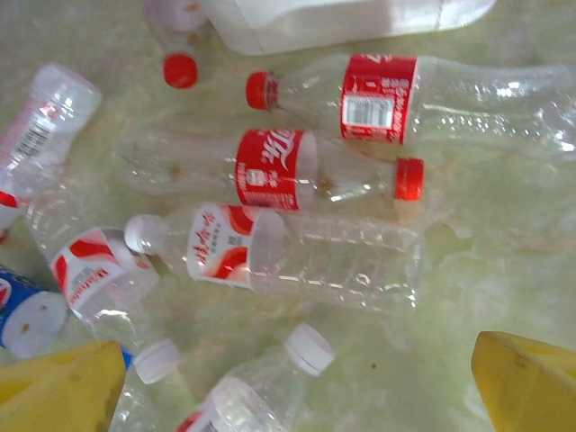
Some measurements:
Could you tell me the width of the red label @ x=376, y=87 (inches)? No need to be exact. I'd put it at 2in.
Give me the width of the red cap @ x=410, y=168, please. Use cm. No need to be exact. Just about 2cm.
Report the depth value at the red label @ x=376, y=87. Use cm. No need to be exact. The depth is 23cm.
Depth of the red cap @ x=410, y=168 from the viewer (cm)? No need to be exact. Estimated at 23cm.
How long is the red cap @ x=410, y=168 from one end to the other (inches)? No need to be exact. close to 1in
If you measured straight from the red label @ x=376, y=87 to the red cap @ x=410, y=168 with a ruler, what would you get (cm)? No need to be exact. Somewhere around 6cm.
